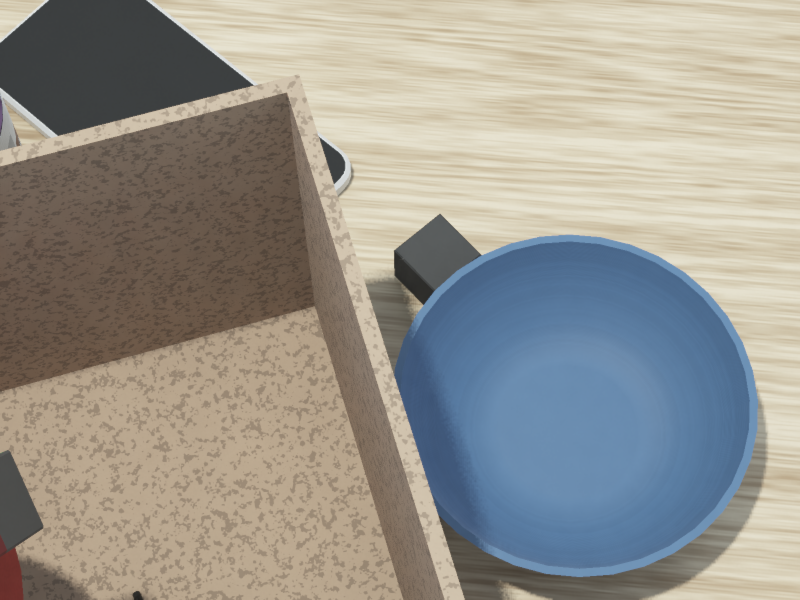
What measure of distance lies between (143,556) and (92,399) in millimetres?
68

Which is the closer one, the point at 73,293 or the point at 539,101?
the point at 73,293

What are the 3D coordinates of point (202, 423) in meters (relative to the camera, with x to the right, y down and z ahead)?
(-0.077, 0.048, 0.706)

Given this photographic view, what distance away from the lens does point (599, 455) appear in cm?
69.8

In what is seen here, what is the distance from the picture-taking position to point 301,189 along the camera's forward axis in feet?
2.05

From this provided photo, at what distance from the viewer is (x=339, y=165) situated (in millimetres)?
746

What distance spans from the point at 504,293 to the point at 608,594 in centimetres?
12.2

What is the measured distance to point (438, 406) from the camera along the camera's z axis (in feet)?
2.28

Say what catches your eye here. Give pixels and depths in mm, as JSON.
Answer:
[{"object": "cube", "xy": [431, 257], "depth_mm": 710}]

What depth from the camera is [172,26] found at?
77.4 cm

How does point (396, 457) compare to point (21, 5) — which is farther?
point (21, 5)

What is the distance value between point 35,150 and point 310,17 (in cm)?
24.4

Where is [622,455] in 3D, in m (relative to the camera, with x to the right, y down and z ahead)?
(0.086, 0.060, 0.698)

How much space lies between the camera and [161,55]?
0.77 metres

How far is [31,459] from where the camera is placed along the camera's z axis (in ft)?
2.30

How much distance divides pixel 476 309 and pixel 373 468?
9.1 centimetres

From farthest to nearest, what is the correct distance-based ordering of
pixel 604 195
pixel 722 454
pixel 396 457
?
pixel 604 195 > pixel 722 454 > pixel 396 457

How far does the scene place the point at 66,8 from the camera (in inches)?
30.63
